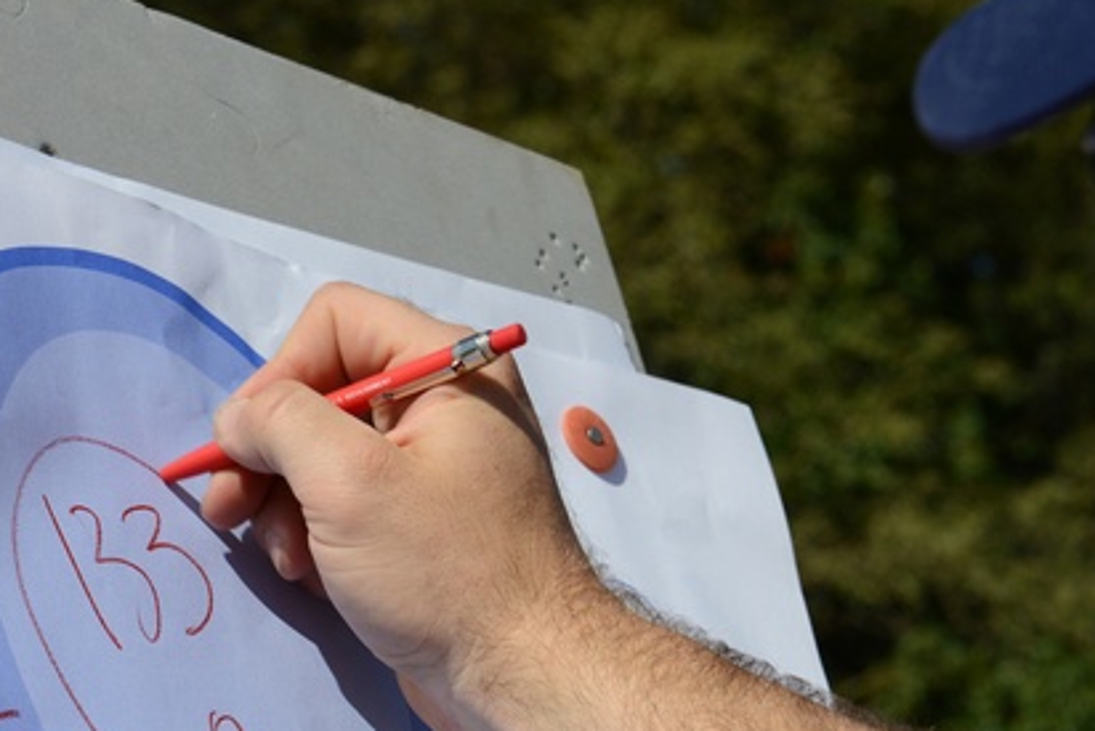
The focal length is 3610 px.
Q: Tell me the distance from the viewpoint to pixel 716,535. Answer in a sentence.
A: Measured from the camera, pixel 716,535 is 1.27m away.
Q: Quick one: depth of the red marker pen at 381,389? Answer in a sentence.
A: The red marker pen at 381,389 sits 1.10m from the camera.
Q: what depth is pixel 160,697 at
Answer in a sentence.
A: The depth of pixel 160,697 is 1.07m.
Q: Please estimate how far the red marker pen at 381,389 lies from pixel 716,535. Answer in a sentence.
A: The direct distance between the red marker pen at 381,389 and pixel 716,535 works out to 0.21m.
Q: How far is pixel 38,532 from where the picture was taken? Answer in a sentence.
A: Measured from the camera, pixel 38,532 is 1.06m away.
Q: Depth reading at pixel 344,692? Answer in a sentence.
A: The range from the camera to pixel 344,692 is 1.12m.
